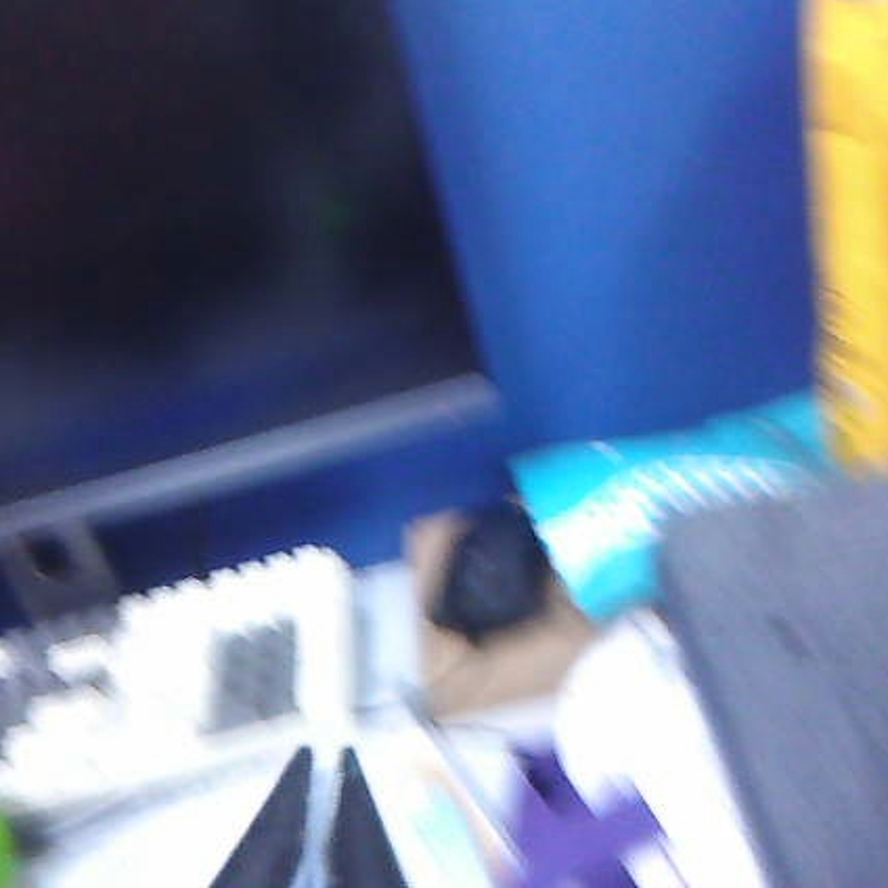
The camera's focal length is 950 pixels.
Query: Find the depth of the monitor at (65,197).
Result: 17.6 inches
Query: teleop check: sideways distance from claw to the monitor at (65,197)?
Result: 6.3 inches left
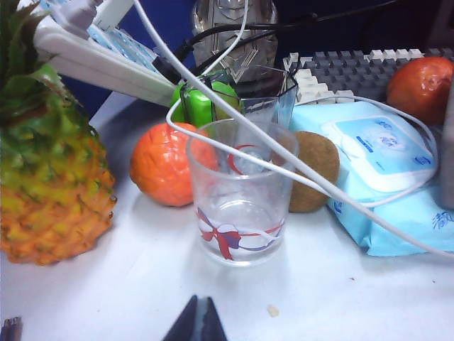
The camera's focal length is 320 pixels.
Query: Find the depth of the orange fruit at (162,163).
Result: 10.3 inches
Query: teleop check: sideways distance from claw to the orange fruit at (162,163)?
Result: 2.0 inches left
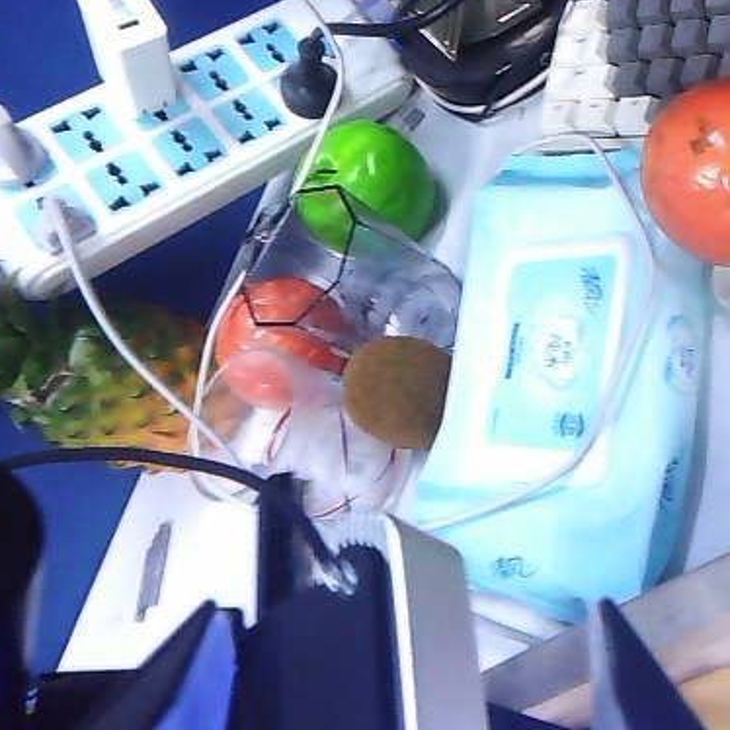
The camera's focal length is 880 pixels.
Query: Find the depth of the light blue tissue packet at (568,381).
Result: 15.4 inches
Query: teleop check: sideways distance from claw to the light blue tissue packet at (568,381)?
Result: 1.5 inches right
